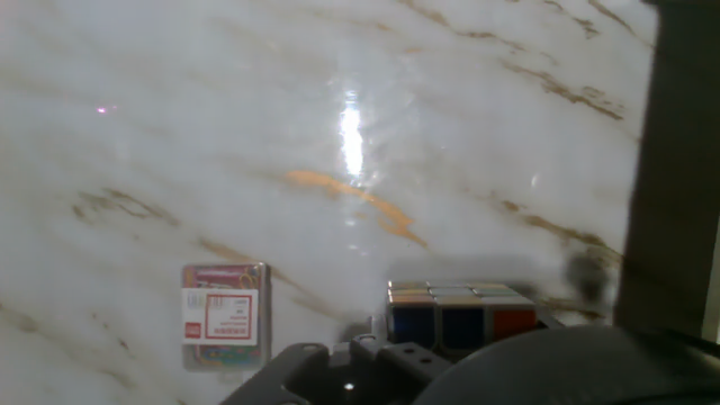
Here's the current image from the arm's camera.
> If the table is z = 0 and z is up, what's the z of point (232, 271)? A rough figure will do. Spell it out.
Two centimetres
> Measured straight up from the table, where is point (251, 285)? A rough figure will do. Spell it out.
Two centimetres
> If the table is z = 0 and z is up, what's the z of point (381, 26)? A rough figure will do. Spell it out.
Zero centimetres
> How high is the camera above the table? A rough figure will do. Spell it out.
Thirty-five centimetres
